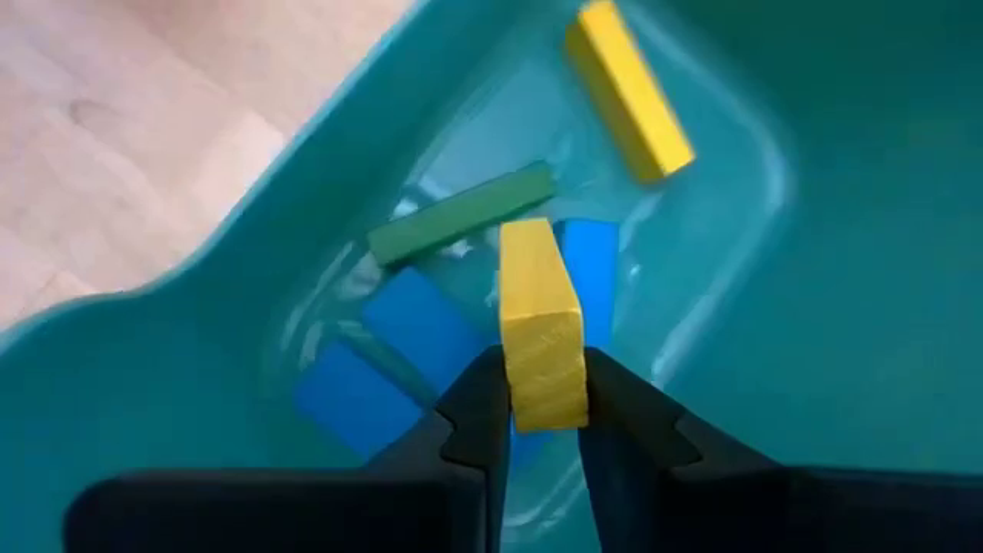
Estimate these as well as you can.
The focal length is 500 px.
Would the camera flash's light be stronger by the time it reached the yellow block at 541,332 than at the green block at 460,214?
Yes.
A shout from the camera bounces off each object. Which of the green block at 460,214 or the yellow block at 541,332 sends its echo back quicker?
The yellow block.
